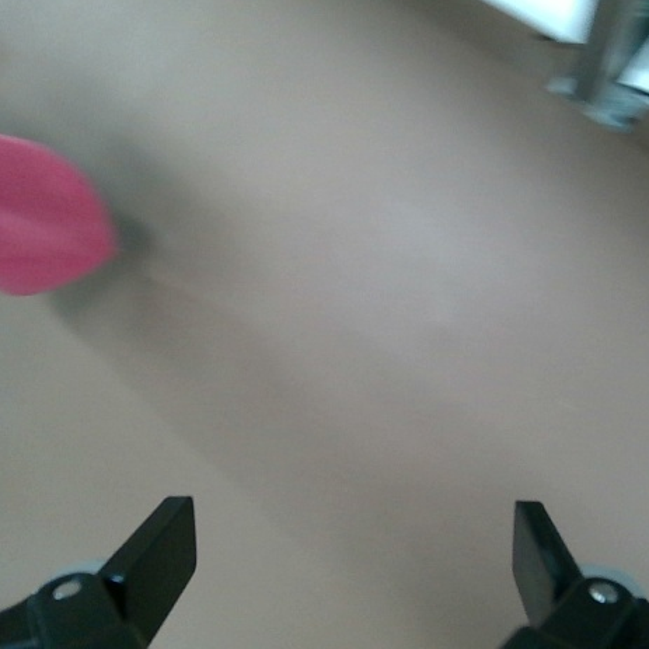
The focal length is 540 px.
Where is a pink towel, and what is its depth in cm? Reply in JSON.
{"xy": [25, 222], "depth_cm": 53.0}
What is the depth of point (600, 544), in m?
0.490
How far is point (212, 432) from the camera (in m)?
0.578
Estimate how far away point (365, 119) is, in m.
0.588
